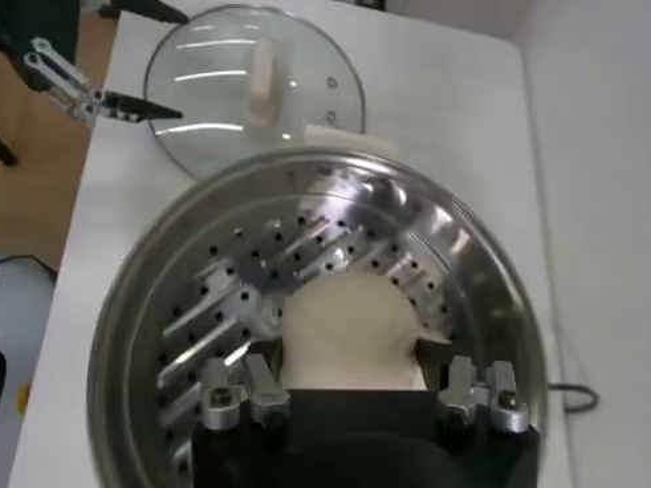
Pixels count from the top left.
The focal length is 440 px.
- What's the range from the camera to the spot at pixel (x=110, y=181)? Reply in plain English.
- In camera coordinates, the spot at pixel (x=110, y=181) has a depth of 504 millimeters.
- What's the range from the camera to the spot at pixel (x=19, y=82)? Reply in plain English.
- In camera coordinates, the spot at pixel (x=19, y=82) has a depth of 1314 millimeters.
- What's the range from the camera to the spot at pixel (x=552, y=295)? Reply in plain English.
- In camera coordinates, the spot at pixel (x=552, y=295) has a depth of 573 millimeters.
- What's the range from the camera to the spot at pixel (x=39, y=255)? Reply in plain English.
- In camera coordinates, the spot at pixel (x=39, y=255) has a depth of 1171 millimeters.
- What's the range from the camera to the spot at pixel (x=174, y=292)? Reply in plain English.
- In camera coordinates, the spot at pixel (x=174, y=292) has a depth of 335 millimeters.
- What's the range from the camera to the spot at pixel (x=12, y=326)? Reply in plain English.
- In camera coordinates, the spot at pixel (x=12, y=326) has a depth of 874 millimeters.
